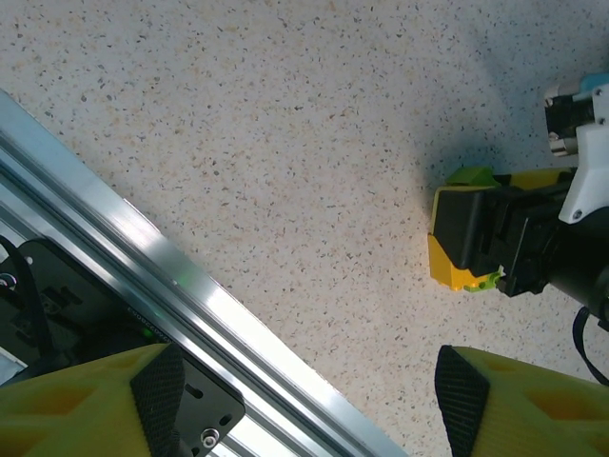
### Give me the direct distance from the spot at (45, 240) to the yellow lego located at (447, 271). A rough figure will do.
Approx. 289 mm

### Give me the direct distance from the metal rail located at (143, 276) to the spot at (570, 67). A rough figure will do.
Approx. 394 mm

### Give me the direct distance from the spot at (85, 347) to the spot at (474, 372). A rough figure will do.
Approx. 230 mm

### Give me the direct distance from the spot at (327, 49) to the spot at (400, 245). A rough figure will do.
Approx. 162 mm

